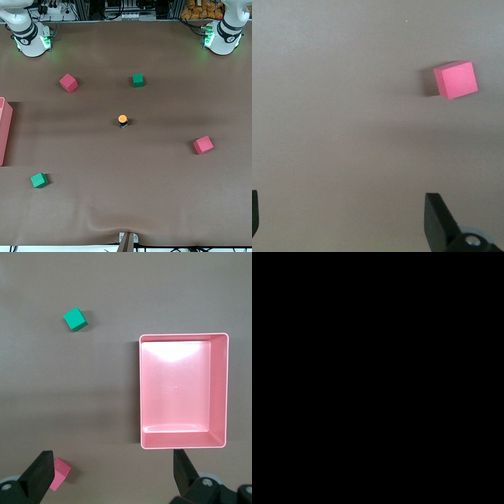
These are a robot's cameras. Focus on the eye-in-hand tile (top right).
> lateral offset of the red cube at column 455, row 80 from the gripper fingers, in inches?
7.6 inches right.
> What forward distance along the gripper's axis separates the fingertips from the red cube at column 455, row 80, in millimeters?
386 millimeters.
